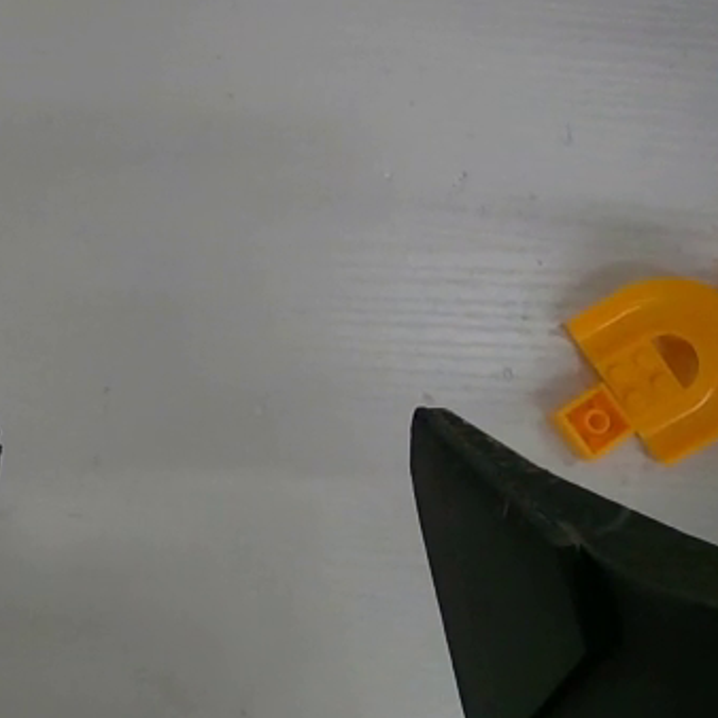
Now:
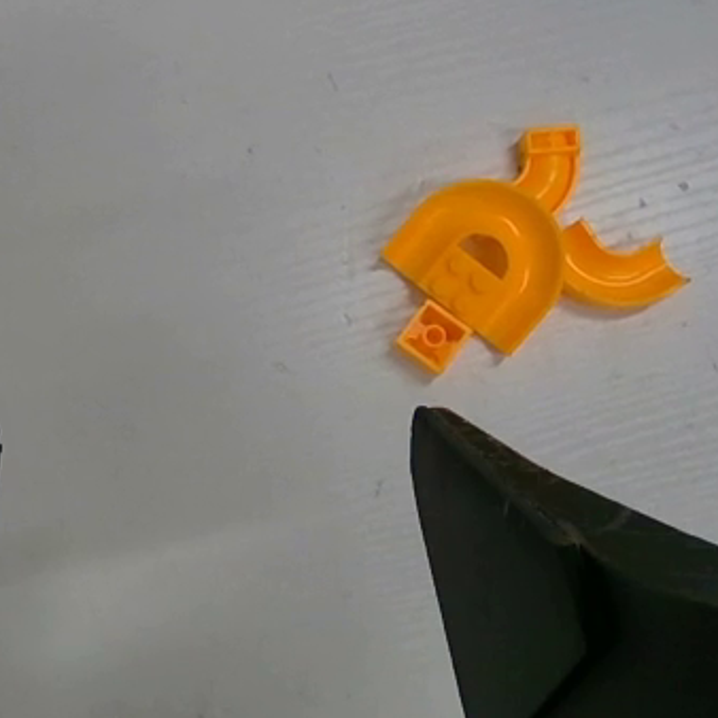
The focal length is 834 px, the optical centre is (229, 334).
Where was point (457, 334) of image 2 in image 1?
[620, 427]
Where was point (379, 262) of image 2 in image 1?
[560, 328]
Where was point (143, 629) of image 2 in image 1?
[212, 610]
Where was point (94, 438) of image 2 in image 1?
[222, 408]
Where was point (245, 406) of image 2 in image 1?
[381, 426]
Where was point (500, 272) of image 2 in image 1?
[685, 381]
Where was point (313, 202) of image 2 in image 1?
[511, 247]
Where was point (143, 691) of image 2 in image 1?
[193, 669]
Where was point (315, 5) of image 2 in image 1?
[575, 51]
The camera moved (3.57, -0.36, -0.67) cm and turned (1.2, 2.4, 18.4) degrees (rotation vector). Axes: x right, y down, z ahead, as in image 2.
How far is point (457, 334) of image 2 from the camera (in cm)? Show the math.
Same point in image 1: (620, 427)
Lens distortion: small
With the camera's turn undone = (620, 427) rotated by (-1.2, -2.4, -18.4) degrees = (591, 322)
Disparity in x = 591 - 457 = 134 px
Pixels from centre = 591 - 229 = 362 px
Depth = (focal length * move right - pixels from centre * move ahead) / disparity = (834 * 3.57 - 362 * (-0.67)) / 134 = (2977.38 - (-242.54)) / 134 = 3219.92 / 134 = 24.0 cm
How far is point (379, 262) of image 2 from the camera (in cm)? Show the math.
Same point in image 1: (560, 328)
Lens distortion: small
With the camera's turn undone = (560, 328) rotated by (-1.2, -2.4, -18.4) degrees = (505, 248)
Disparity in x = 505 - 379 = 126 px
Pixels from centre = 505 - 229 = 276 px
Depth = (focal length * move right - pixels from centre * move ahead) / disparity = (834 * 3.57 - 276 * (-0.67)) / 126 = (2977.38 - (-184.92)) / 126 = 3162.3 / 126 = 25.1 cm
